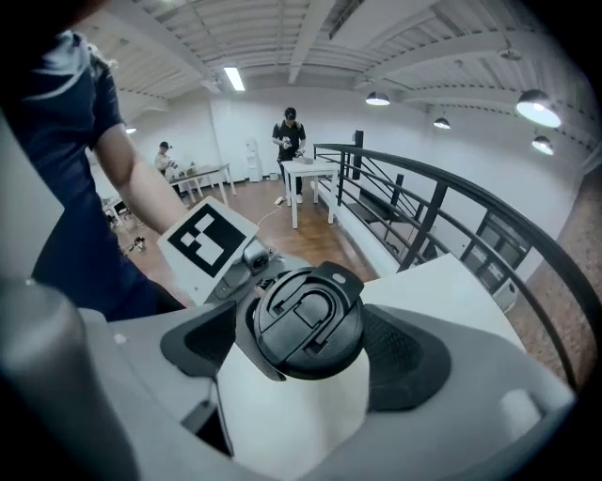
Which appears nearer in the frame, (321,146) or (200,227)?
(200,227)

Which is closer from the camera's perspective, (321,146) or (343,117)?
(321,146)

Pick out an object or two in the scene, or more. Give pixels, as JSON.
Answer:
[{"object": "cup", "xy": [306, 321]}]

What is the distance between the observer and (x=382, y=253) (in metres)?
1.265

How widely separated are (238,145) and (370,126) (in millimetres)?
3767

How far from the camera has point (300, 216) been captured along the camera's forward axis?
2.051 meters

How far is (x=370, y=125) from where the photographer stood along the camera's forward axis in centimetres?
327.3

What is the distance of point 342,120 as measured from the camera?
125.91 inches

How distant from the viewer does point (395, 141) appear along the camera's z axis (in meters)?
3.537

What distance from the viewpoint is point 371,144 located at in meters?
3.612

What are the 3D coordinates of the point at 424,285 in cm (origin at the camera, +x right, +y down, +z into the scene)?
(32.4, 12.7, 28.8)

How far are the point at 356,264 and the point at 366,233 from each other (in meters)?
0.397

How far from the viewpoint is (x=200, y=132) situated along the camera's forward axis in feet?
9.056

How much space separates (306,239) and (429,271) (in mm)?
1353

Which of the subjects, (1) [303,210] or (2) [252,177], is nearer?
(1) [303,210]

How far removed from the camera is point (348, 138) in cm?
350.6

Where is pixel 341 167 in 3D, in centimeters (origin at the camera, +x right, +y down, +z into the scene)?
(53.7, -88.4, 167.8)

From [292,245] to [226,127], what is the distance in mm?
3631
